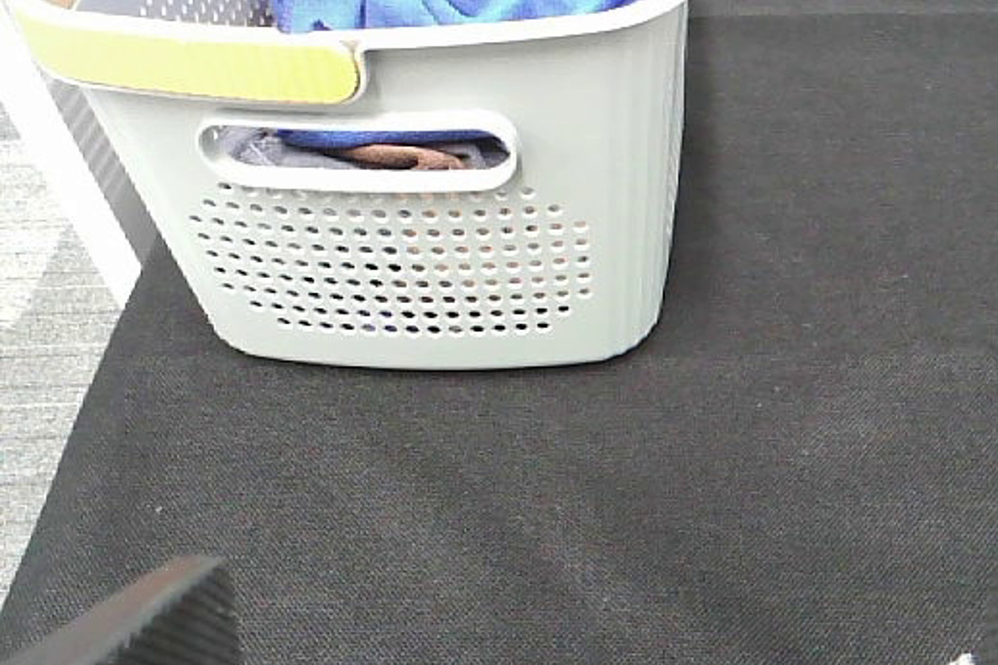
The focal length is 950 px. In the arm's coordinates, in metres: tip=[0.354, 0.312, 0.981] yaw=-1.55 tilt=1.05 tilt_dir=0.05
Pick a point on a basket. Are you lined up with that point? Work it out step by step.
Basket: at (415, 243)
Where the gripper would land if it went straight down: below the picture
Gap right in the picture ~ -0.087 m
Gap up in the picture ~ 0.245 m
Picture right, in the arm's axes = (cos(yaw), sin(yaw)) = (cos(-1.55), sin(-1.55)) = (0.021, -1.000)
Picture up, in the arm's axes = (-sin(yaw), cos(yaw)) = (1.000, 0.021)
Move = gap right * picture right + gap up * picture up = -0.087 * (0.021, -1.000) + 0.245 * (1.000, 0.021) = (0.243, 0.092) m
Target = tip + move = (0.354, 0.312) + (0.243, 0.092) = (0.597, 0.404) m
Length of the move = sqrt(0.243**2 + 0.092**2) = 0.260 m
Lined up (within 0.02 m)? 0.260 >= 0.02, so no
